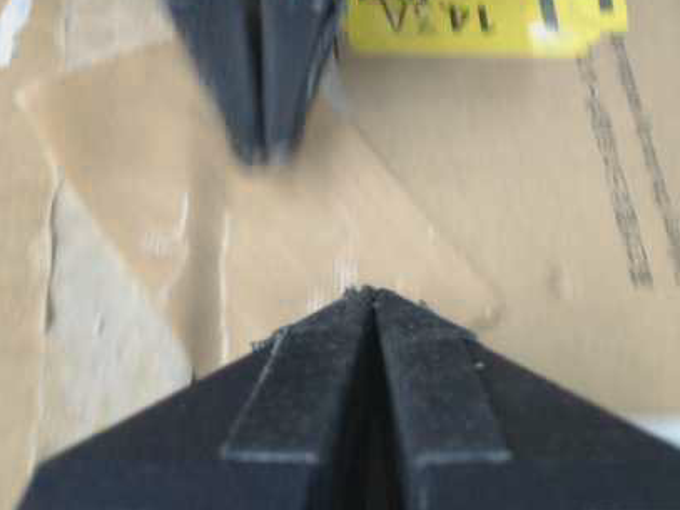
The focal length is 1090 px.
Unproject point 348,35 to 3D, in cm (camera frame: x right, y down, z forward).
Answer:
(0.2, -4.1, 20.6)

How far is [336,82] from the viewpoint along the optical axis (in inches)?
7.86

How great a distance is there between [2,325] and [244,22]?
59mm

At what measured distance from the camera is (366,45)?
0.673 ft

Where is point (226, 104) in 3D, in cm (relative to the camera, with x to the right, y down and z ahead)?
(-1.7, -2.3, 16.5)

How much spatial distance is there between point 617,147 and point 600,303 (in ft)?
0.111

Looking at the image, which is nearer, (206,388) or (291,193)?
(206,388)

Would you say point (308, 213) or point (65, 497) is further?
point (308, 213)

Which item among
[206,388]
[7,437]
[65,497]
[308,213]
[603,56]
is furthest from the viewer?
[603,56]

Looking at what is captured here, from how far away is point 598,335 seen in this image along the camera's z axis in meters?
0.177

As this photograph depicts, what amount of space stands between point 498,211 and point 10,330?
0.083 meters

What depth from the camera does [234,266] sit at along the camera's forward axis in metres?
0.177

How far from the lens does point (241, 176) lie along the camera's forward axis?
0.611 ft

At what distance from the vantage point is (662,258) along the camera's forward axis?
187 mm

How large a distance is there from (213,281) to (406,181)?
0.129ft

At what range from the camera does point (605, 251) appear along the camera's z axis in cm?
18.6

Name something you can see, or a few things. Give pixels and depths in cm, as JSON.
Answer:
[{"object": "tape", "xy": [187, 191], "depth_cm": 18.4}]

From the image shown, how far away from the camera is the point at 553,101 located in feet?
0.666
